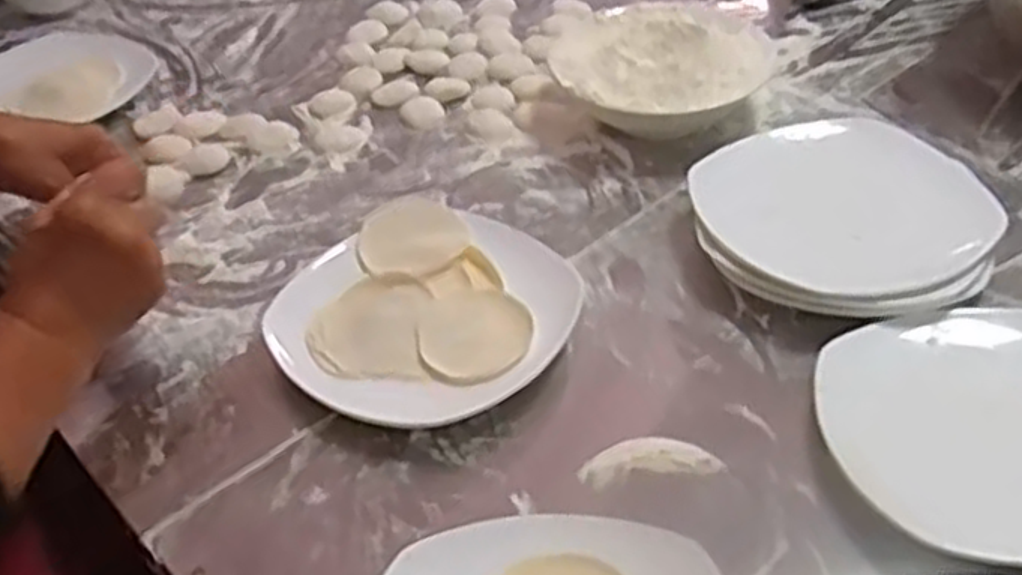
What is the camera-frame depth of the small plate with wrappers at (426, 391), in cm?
66.2
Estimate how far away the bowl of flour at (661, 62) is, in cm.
82.7
